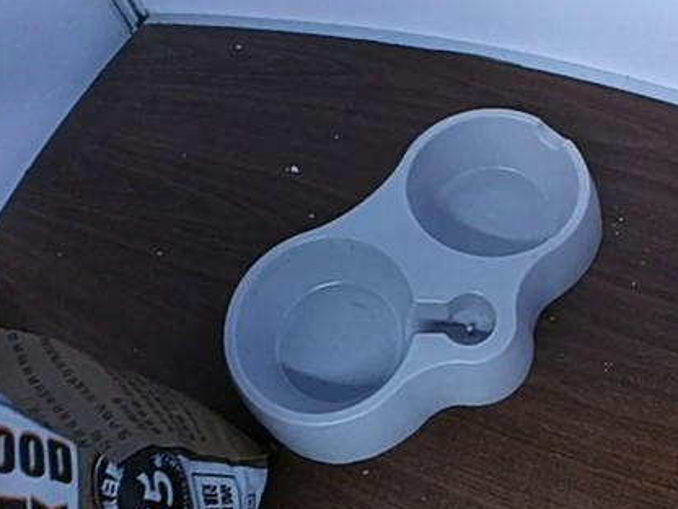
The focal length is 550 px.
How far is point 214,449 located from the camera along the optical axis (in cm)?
30.2

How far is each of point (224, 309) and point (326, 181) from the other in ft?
0.449

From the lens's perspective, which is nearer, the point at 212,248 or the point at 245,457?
the point at 245,457

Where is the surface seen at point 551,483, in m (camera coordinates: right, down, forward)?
(0.132, 0.145, 0.310)

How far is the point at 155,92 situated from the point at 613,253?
0.513 m

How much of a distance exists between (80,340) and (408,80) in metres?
0.386

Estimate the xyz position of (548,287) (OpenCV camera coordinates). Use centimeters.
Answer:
(14.1, 2.2, 35.4)

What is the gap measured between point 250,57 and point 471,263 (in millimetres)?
380

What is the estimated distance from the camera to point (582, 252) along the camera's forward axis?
1.162 ft

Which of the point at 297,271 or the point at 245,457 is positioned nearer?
the point at 245,457

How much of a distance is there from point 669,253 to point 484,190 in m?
0.152

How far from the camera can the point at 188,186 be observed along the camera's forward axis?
1.681ft

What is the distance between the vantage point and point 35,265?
1.723 feet

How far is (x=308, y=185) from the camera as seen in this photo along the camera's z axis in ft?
1.556

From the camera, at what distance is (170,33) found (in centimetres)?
66.2

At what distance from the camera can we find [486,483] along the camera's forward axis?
0.322 metres

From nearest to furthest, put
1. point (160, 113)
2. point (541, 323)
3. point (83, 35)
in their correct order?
point (541, 323) < point (160, 113) < point (83, 35)

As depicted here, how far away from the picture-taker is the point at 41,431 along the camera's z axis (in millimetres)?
193

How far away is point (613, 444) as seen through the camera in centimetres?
31.0

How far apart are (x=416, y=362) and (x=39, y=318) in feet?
1.244

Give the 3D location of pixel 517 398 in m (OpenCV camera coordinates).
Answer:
(0.117, 0.095, 0.343)

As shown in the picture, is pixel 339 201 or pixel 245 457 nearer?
pixel 245 457

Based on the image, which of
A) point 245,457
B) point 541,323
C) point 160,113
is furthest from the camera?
point 160,113
